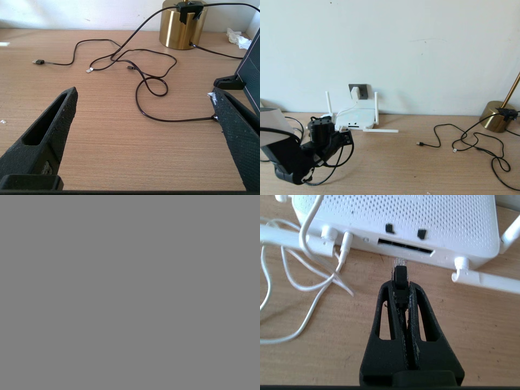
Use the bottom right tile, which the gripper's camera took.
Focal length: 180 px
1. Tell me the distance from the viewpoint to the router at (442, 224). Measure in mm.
179
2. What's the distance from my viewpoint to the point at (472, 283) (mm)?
180
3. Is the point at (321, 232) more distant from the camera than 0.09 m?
yes
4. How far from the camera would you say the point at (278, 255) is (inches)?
7.0
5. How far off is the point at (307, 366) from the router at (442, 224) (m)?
0.183
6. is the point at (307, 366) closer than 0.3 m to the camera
yes
